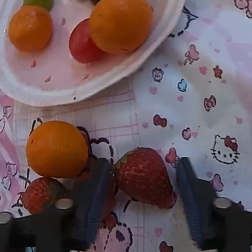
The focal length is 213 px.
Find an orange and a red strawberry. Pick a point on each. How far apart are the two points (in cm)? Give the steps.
Orange: pixel (58, 149), depth ~ 12.0 cm
Red strawberry: pixel (143, 179), depth ~ 11.0 cm
Gap in the image plane ~ 5.4 cm
Depth gap = 12.0 - 11.0 = 1.0 cm
Total distance = sqrt(gap in the image plane**2 + depth gap**2) = sqrt(5.4**2 + 1.0**2) = 5.5 cm
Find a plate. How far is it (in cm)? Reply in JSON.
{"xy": [21, 84], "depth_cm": 15.4}
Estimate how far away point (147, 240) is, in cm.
11.1
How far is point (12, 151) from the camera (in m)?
0.163
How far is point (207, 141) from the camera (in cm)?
12.5
